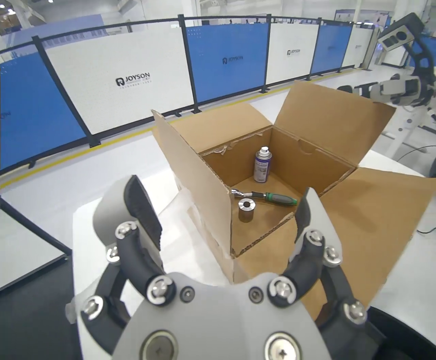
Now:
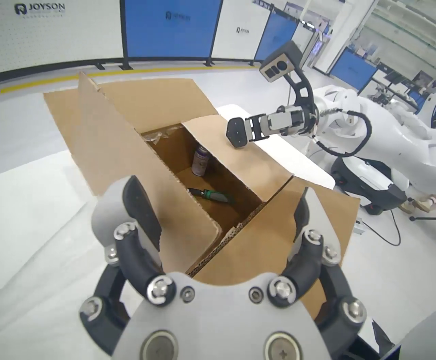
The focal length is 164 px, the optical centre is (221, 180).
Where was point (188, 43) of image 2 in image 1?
[244, 78]
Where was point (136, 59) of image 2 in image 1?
[203, 103]
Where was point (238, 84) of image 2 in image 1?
hidden
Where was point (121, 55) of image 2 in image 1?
[192, 102]
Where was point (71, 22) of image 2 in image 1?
[156, 86]
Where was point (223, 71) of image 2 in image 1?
[280, 93]
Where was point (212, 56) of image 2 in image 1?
[267, 83]
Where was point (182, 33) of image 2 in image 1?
[238, 71]
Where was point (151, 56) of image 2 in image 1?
[214, 97]
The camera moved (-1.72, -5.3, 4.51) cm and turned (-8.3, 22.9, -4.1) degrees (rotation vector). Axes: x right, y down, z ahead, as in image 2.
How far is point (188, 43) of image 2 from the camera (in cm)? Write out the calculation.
Match in image 1: (244, 78)
Lens distortion: too large to triangulate
Estimated depth ≈ 236.5 cm
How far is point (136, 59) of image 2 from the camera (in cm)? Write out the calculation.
Match in image 1: (203, 103)
Lens distortion: too large to triangulate
Estimated depth ≈ 203.1 cm
